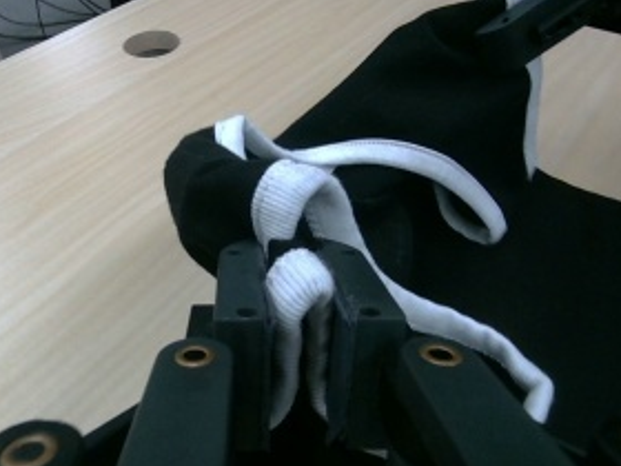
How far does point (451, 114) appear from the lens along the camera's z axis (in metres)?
0.215

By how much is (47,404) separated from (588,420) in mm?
232

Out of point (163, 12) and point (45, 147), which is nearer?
point (45, 147)

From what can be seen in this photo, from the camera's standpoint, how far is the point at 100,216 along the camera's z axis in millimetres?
272

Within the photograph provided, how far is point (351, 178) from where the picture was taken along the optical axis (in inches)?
8.01

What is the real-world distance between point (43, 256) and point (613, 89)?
0.420 meters

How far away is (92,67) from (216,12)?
14.0 cm

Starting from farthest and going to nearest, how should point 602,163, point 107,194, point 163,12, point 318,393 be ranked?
point 163,12, point 602,163, point 107,194, point 318,393

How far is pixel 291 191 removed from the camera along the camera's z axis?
0.405 ft

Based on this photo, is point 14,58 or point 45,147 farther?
point 14,58

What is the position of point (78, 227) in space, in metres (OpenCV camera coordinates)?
(-0.135, -0.003, 0.265)

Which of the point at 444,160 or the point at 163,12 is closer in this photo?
the point at 444,160

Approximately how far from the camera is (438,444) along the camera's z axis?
6.2cm

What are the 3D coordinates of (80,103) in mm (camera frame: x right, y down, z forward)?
(-175, -99, 349)

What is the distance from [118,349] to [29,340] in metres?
0.044

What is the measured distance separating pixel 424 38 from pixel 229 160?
0.372ft

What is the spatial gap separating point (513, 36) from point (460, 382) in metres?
0.177

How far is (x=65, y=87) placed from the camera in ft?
1.185

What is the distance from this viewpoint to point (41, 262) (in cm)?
24.6

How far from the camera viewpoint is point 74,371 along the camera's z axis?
0.207m

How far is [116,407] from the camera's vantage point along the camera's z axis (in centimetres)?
19.8

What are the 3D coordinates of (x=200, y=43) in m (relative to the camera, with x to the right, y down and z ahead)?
(-0.097, -0.167, 0.417)

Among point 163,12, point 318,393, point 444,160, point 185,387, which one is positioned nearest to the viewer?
point 185,387
